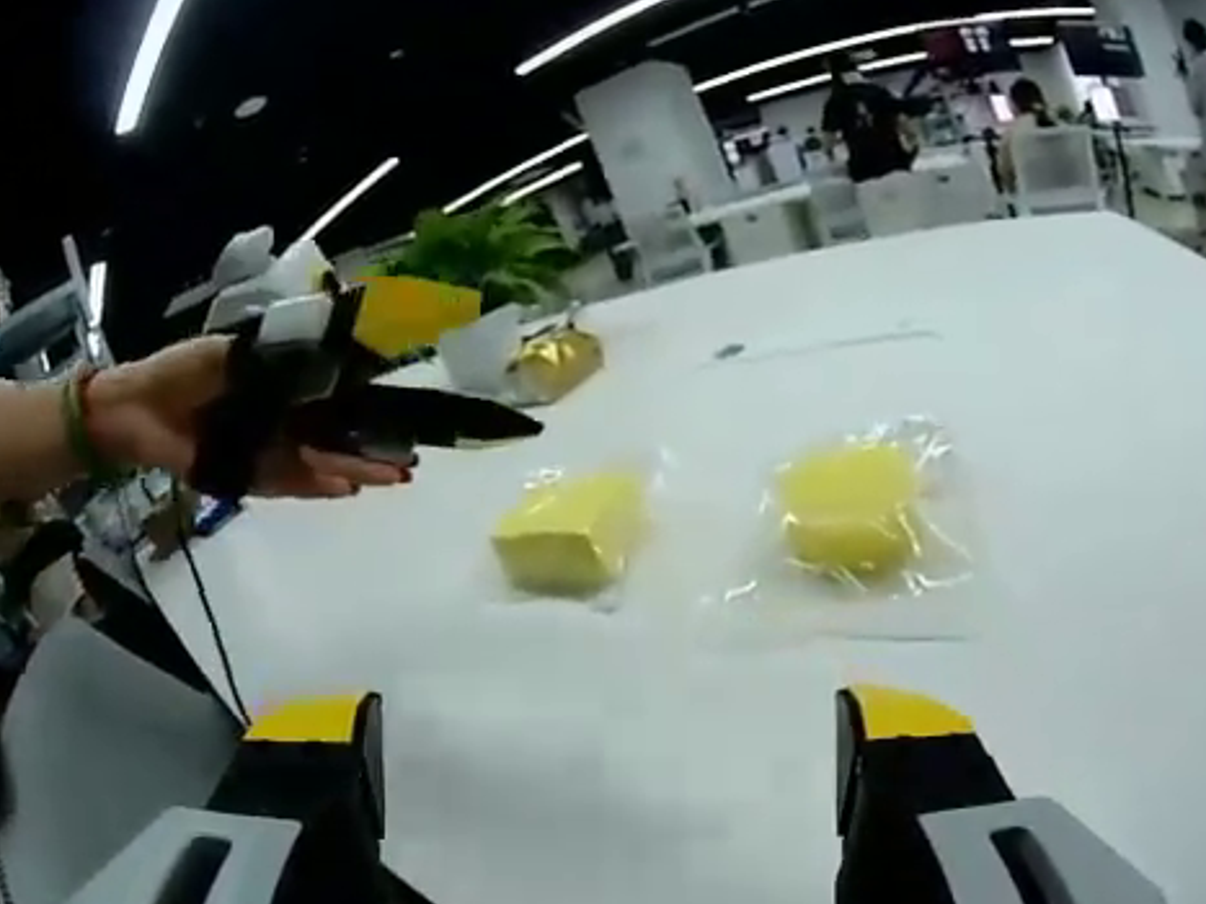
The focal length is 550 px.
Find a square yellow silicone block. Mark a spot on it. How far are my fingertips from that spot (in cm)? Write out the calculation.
Where the fingertips would meet: pixel (653, 683), depth: about 12.8 cm
Square yellow silicone block: pixel (566, 543), depth: about 32.9 cm
Forward = object depth - fingertip depth = 32.9 - 12.8 = 20.1 cm
Right of the fingertips: about -3.6 cm
Down from the fingertips: about -0.5 cm
Straight-line distance = sqrt(forward^2 + right^2 + down^2) = sqrt(20.1^2 + (-3.6)^2 + (-0.5)^2) = 20.4 cm
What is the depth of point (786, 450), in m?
0.391
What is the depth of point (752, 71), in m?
4.503
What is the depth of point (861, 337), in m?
0.526
